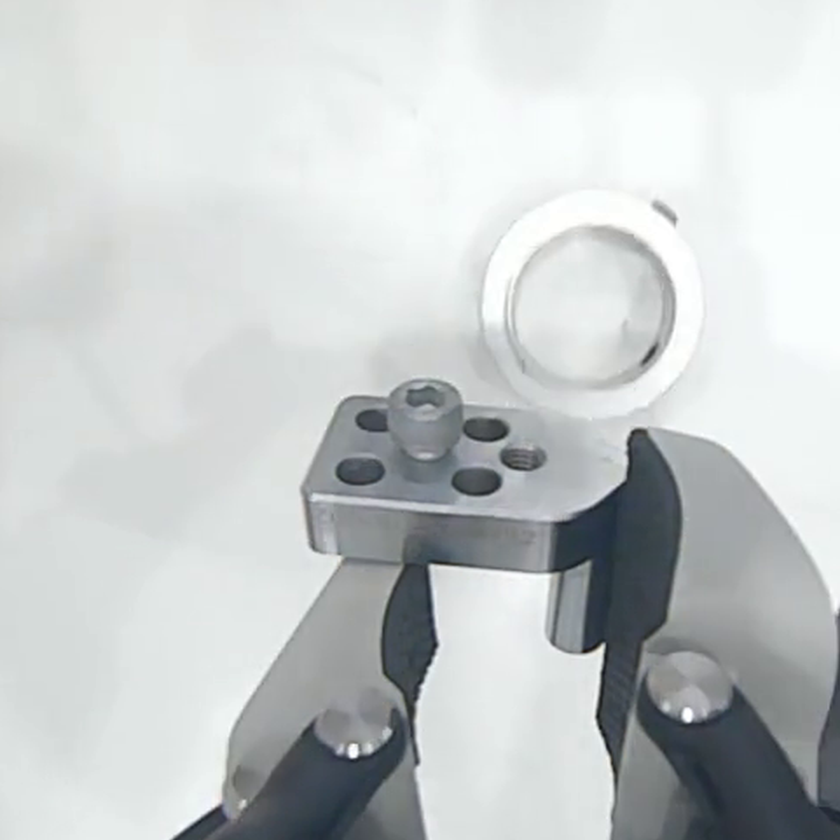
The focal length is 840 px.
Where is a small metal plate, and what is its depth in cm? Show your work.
Position in the image: (528, 486)
Endpoints: (306, 474), (613, 498)
Size in the image = √((613 − 306)² + (498 − 474)²) = 308 px
Physical size ≈ 3.9 cm
Distance from the camera = focal length × physical size ÷ size in the image = 840 × 3.9 ÷ 308 = 10.6 cm
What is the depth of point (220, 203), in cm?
18.6
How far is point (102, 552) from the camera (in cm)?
20.8
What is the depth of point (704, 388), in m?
0.198
